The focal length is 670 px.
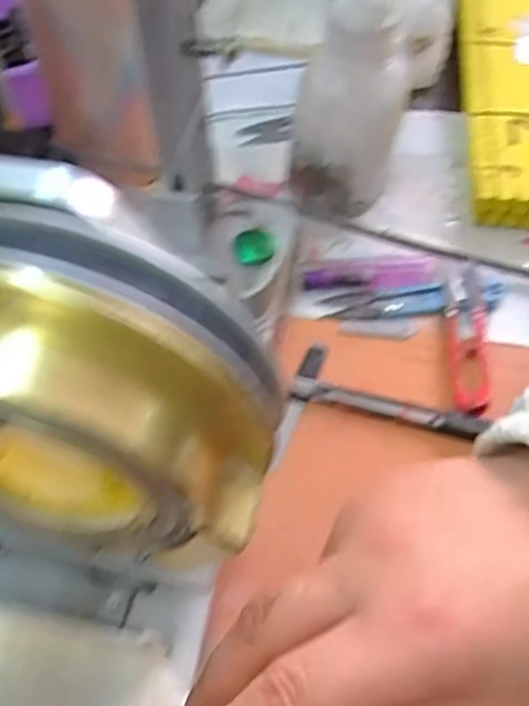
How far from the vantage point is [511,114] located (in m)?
0.456

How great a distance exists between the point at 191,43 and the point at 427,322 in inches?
7.60

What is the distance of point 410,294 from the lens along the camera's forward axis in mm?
397

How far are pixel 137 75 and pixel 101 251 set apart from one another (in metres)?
0.255

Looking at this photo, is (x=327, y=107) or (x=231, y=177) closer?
(x=327, y=107)

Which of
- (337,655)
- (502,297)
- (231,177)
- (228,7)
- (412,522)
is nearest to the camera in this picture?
(337,655)

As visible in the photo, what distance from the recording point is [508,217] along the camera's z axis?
42.5 centimetres

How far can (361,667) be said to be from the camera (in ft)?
0.596

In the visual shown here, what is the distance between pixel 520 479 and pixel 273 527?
0.408 feet

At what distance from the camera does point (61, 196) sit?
0.496 ft

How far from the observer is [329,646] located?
0.616 ft

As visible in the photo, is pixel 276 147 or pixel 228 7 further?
pixel 228 7

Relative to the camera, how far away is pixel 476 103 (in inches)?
18.18

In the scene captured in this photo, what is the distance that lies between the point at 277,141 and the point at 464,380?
22.6 centimetres

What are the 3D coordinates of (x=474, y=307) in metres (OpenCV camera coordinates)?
(0.118, -0.026, 0.386)

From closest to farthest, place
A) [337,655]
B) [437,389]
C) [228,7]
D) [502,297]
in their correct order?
[337,655] → [437,389] → [502,297] → [228,7]

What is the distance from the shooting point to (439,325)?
0.380 m

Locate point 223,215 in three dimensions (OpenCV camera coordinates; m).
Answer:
(-0.025, -0.085, 0.412)

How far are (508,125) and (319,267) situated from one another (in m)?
0.166

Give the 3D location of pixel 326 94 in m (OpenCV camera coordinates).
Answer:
(0.035, -0.148, 0.384)

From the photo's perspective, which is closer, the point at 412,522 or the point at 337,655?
the point at 337,655

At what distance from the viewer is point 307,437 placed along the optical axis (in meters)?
0.344
